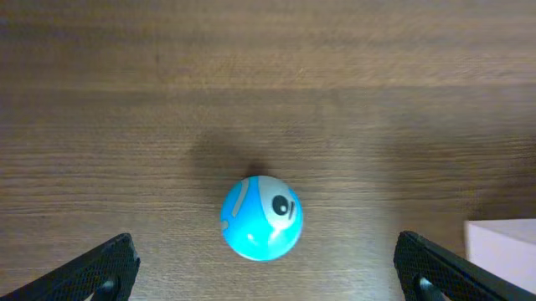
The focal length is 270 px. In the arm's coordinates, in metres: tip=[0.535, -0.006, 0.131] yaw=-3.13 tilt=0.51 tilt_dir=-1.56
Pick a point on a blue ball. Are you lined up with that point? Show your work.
Blue ball: at (261, 216)
Going straight down, the gripper lands at: (267, 208)
Offset right in the image ≈ -0.003 m
Offset up in the image ≈ -0.005 m
Image right, in the arm's axes = (cos(yaw), sin(yaw)) = (cos(-3.13), sin(-3.13)) = (-1.000, -0.012)
Image up, in the arm's axes = (-sin(yaw), cos(yaw)) = (0.012, -1.000)
Move = offset right × image right + offset up × image up = -0.003 × (-1.000, -0.012) + (-0.005) × (0.012, -1.000) = (0.003, 0.005) m
Target = tip + move = (0.535, -0.006) + (0.003, 0.005) = (0.538, -0.001) m
Length of the move = √(0.003² + 0.005²) = 0.006 m
Lined up (within 0.02 m)? 0.006 < 0.02, so yes
